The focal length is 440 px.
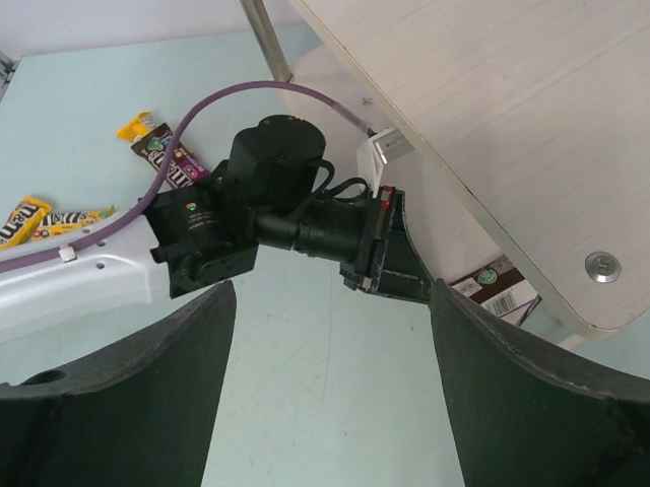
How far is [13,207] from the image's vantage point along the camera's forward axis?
0.715 metres

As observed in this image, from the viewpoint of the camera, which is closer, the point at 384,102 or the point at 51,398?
the point at 51,398

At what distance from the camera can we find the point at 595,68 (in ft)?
0.620

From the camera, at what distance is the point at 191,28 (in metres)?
0.777

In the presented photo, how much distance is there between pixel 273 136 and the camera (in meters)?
0.335

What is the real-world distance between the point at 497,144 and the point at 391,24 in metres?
0.090

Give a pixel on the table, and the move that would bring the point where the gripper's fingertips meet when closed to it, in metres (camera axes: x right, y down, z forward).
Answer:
(328, 294), offset (0.002, 0.047, 0.394)

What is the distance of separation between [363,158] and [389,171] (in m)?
0.100

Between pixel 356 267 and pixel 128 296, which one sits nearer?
pixel 128 296

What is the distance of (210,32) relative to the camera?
0.780 m

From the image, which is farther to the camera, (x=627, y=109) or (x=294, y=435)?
(x=294, y=435)

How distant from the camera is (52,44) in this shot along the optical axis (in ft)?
2.756

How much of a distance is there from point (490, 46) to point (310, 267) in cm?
39.1

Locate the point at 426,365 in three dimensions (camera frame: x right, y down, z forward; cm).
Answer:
(11.3, 13.7, 48.7)

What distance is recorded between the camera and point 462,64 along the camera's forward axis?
0.205m

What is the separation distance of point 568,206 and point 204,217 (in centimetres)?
26.9

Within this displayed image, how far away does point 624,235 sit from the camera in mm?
159

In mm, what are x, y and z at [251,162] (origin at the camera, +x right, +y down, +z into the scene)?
(-54, -60, 326)
